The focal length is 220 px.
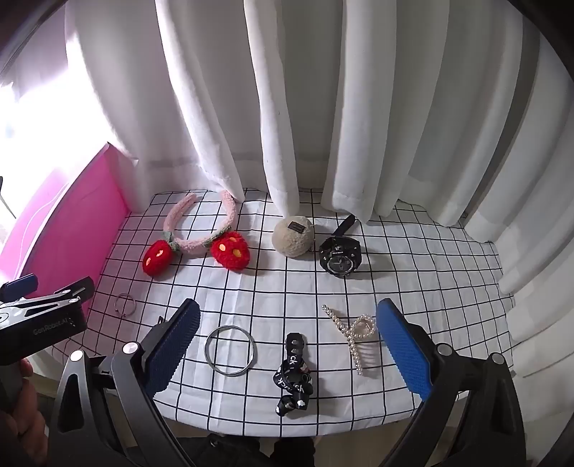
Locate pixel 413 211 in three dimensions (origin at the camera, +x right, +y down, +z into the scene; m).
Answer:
(0.284, -0.076, 0.438)

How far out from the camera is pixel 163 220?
16.47 inches

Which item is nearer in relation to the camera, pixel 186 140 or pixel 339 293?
pixel 339 293

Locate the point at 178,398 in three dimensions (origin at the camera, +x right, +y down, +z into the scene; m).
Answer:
(-0.151, 0.212, 0.224)

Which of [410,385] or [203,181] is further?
[203,181]

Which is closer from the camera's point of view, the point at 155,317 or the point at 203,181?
the point at 155,317

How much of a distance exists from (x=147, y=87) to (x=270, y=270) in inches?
16.61

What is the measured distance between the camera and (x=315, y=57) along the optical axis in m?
0.252

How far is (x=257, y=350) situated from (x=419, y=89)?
1.464ft

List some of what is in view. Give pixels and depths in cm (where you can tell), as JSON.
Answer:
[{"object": "pink strawberry headband", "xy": [201, 237]}, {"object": "black watch", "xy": [339, 257], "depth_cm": 32.0}, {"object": "black grid", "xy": [413, 273], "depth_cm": 34.7}, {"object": "pearl hair clip", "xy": [353, 332], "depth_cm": 29.1}, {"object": "beige fluffy ball", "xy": [293, 237], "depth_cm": 34.4}, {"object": "larger silver bangle", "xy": [230, 350]}]

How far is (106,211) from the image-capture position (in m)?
0.345

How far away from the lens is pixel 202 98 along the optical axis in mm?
252

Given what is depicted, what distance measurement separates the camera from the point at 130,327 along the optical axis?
28.0cm

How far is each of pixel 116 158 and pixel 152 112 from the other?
12.1 centimetres

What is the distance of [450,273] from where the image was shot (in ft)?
1.135

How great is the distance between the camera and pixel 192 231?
15.69 inches

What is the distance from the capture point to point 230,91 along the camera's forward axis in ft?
0.939

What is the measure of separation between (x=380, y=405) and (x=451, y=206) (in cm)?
39.8
